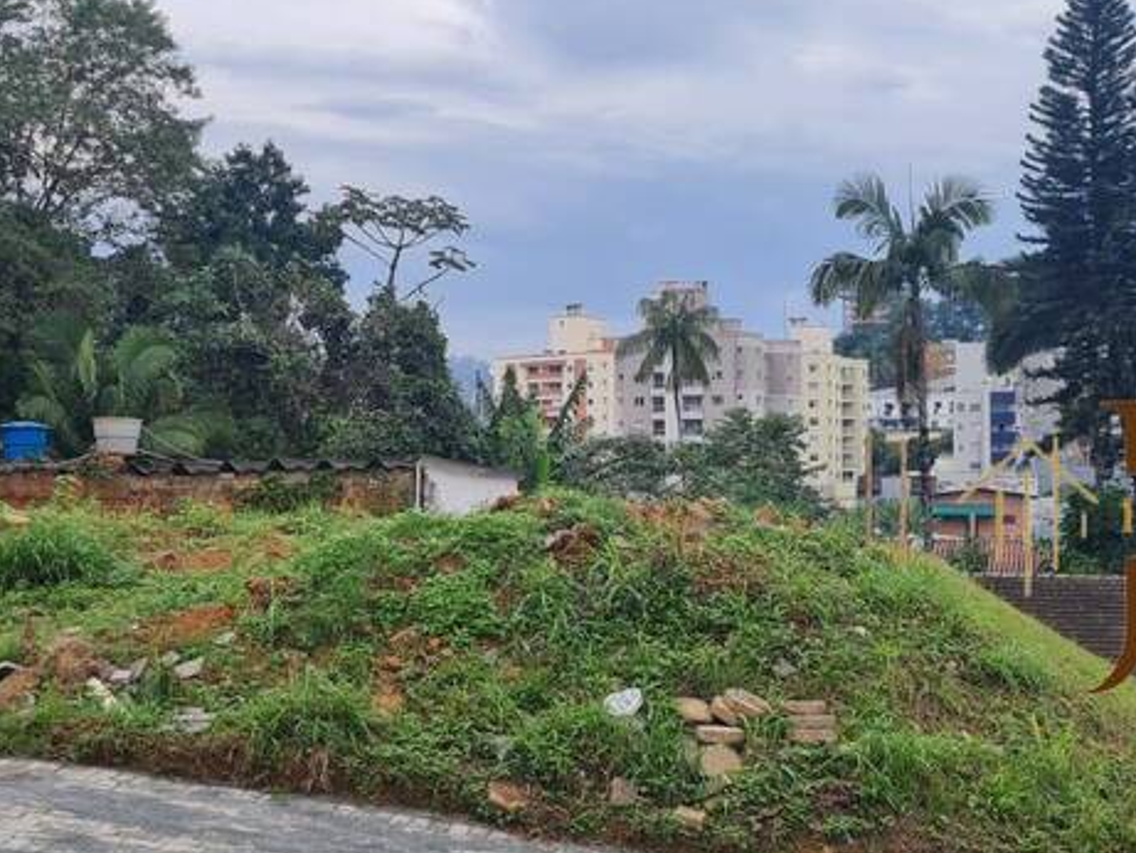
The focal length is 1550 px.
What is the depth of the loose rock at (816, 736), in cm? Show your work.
Opposite edges: (788, 736), (838, 736)
Physical size ≈ 23.2 cm
Apparent size = 838 - 788 = 50 px
Depth = focal length · physical size / apparent size = 1550 · 23.2 / 50 = 719.2 cm
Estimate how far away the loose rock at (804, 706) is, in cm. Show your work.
Opposite edges: (781, 708), (827, 708)
Physical size ≈ 21.9 cm
Apparent size = 827 - 781 = 46 px
Depth = focal length · physical size / apparent size = 1550 · 21.9 / 46 = 737.9 cm
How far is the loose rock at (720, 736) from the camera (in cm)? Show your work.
Opposite edges: (695, 732), (744, 736)
Physical size ≈ 23.0 cm
Apparent size = √((744 - 695)² + (736 - 732)²) = 49 px
Depth = focal length · physical size / apparent size = 1550 · 23.0 / 49 = 727.6 cm
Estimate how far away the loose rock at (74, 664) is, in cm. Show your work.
Opposite edges: (37, 663), (105, 663)
Physical size ≈ 35.7 cm
Apparent size = 105 - 37 = 68 px
Depth = focal length · physical size / apparent size = 1550 · 35.7 / 68 = 813.8 cm
